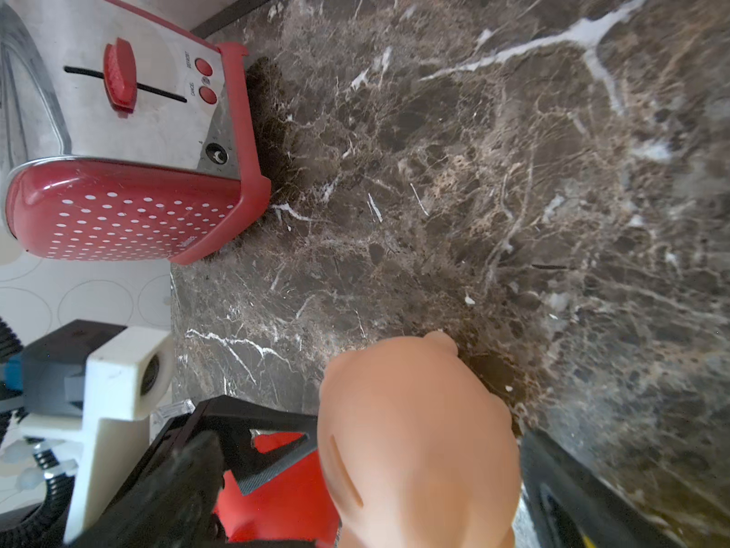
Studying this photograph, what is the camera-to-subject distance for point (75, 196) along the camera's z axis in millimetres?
241

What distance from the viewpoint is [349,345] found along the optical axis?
28.6 centimetres

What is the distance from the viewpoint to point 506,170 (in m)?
0.187

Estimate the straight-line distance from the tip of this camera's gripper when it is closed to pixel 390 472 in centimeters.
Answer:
5.0

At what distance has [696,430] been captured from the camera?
0.463 ft

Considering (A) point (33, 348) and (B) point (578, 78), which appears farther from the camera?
(B) point (578, 78)

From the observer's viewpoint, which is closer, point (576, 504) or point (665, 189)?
point (576, 504)

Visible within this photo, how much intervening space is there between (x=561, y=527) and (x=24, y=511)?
26.7 centimetres

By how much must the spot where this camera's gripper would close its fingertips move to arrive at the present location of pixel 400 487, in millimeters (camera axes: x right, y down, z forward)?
(13, 35, 36)

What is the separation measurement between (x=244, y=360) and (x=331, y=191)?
259mm

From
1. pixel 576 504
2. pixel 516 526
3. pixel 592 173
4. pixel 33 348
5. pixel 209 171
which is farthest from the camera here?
pixel 209 171

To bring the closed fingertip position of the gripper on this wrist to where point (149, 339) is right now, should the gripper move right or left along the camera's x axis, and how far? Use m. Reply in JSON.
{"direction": "left", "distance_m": 0.105}

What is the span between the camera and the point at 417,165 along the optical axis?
8.93 inches

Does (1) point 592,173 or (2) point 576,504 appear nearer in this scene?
(2) point 576,504

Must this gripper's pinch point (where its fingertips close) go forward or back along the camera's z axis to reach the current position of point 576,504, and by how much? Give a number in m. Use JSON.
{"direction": "back", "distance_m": 0.026}

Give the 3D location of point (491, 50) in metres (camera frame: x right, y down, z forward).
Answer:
(0.079, -0.129, 0.188)

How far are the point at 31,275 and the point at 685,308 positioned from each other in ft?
2.535

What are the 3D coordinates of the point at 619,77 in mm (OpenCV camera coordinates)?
(127, -91, 150)

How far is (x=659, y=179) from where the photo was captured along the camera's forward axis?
0.470 feet

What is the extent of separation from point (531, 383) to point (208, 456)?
177 millimetres

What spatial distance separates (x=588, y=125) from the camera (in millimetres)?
159

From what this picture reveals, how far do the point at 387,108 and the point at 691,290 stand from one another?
21.0 centimetres

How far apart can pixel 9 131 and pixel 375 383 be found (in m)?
0.312

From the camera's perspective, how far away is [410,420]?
14.2cm

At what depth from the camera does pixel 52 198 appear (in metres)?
0.238

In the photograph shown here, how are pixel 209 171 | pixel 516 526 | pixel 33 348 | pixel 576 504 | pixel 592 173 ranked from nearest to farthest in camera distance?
pixel 576 504, pixel 33 348, pixel 592 173, pixel 516 526, pixel 209 171

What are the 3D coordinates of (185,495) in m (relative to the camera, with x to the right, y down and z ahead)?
(-0.046, 0.053, 0.079)
